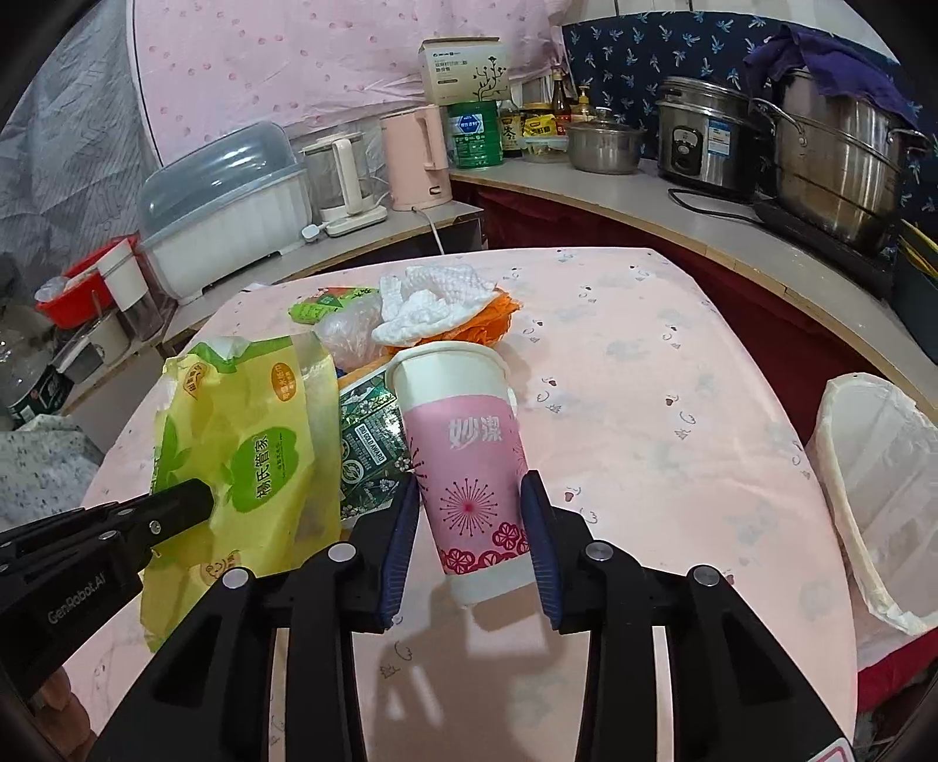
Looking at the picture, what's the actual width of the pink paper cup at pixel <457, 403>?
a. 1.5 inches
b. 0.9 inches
a
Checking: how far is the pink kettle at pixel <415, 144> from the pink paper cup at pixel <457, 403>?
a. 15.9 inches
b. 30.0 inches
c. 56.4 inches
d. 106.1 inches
b
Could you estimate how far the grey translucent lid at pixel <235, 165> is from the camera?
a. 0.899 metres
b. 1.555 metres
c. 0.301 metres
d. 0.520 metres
d
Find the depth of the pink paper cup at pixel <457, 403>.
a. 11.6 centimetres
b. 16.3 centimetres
a
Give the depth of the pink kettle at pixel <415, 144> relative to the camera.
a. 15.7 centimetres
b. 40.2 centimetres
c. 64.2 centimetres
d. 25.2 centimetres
c
